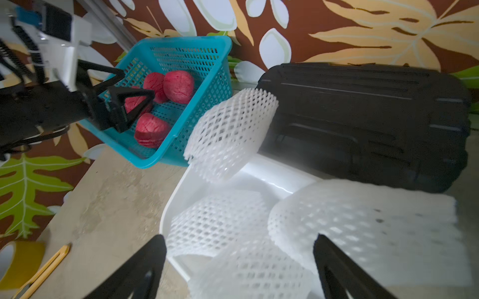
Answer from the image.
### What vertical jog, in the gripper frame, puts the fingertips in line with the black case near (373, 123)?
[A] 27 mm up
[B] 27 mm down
[A] 27 mm up

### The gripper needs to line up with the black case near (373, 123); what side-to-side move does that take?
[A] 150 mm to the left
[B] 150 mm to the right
[B] 150 mm to the right

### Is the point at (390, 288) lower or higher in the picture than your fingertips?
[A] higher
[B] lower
[B] lower

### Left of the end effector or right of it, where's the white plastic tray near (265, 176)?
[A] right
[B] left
[A] right

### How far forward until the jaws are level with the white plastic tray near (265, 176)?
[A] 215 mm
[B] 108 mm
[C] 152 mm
[C] 152 mm

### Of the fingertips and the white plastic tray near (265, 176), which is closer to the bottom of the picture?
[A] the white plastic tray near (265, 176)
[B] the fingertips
[B] the fingertips

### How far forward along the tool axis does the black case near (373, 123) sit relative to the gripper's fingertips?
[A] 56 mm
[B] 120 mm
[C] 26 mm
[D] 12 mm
[B] 120 mm

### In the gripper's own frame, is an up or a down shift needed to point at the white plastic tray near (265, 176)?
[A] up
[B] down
[B] down

